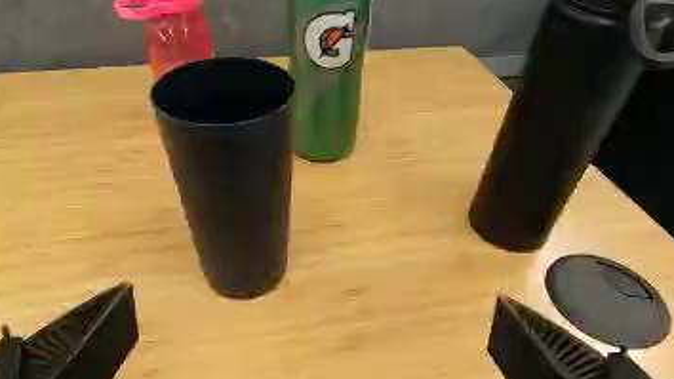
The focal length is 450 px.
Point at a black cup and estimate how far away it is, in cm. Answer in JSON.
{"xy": [221, 105], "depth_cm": 32.5}
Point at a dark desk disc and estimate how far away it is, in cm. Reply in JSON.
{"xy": [596, 294], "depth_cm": 37.7}
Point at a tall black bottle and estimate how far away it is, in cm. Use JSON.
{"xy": [619, 19], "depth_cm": 26.9}
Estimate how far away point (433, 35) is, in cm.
77.5
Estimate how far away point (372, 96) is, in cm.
62.6
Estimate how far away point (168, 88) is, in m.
0.286
